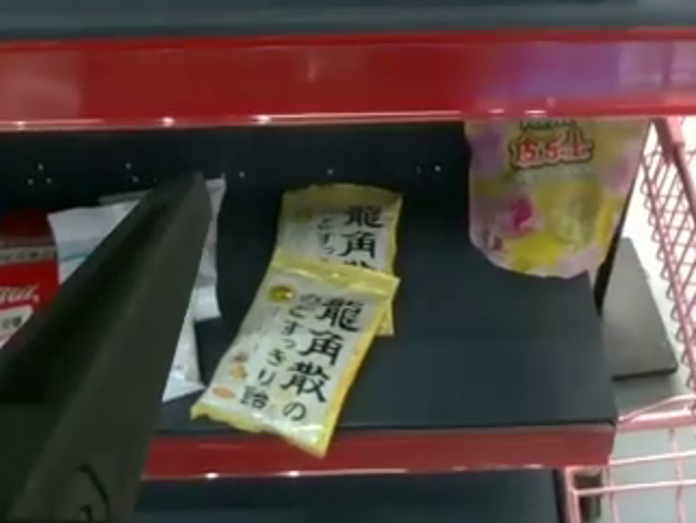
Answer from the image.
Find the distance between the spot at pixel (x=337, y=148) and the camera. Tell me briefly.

Estimated at 77.6 centimetres.

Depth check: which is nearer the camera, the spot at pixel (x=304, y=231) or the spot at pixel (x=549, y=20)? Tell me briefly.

The spot at pixel (x=549, y=20), I think.

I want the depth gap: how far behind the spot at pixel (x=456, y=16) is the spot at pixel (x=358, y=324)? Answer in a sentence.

The spot at pixel (x=358, y=324) is farther by 37.2 centimetres.

